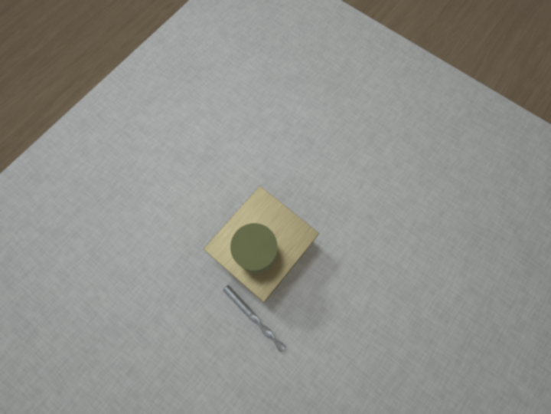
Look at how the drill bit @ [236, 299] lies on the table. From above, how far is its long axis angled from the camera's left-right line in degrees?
about 45°
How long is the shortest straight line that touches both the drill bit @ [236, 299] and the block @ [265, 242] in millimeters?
about 12 mm
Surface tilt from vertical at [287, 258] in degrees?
about 90°
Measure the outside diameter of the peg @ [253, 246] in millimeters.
about 37 mm
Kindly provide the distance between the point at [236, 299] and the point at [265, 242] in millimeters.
about 104 mm
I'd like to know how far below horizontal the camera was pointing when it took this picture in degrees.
about 74°
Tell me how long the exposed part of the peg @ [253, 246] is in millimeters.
about 45 mm
